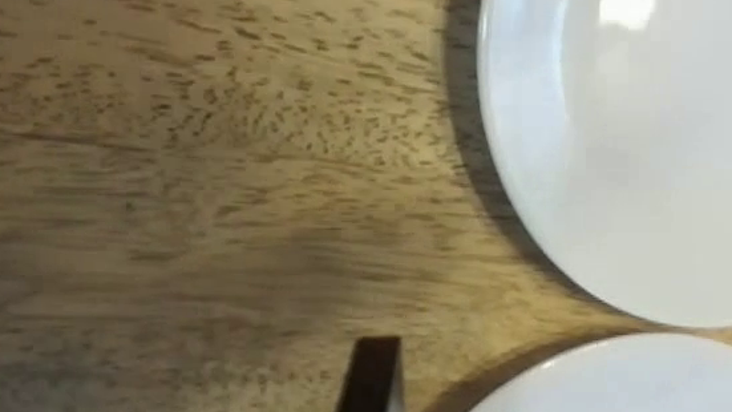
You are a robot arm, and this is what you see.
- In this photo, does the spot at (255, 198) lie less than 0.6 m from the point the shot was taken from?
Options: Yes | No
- Yes
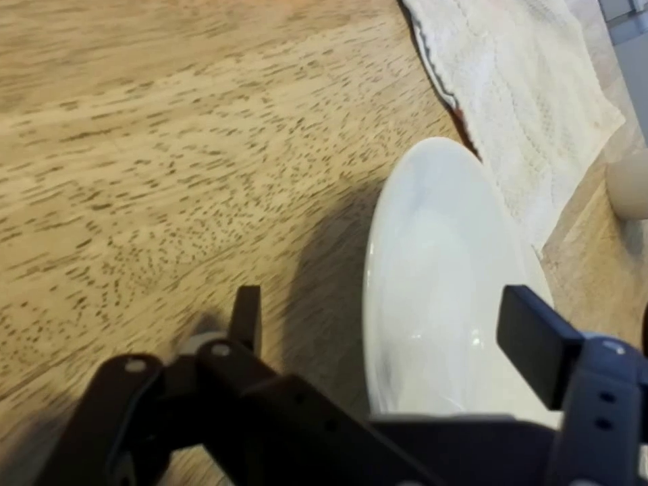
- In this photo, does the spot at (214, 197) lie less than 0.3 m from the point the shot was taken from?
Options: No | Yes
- Yes
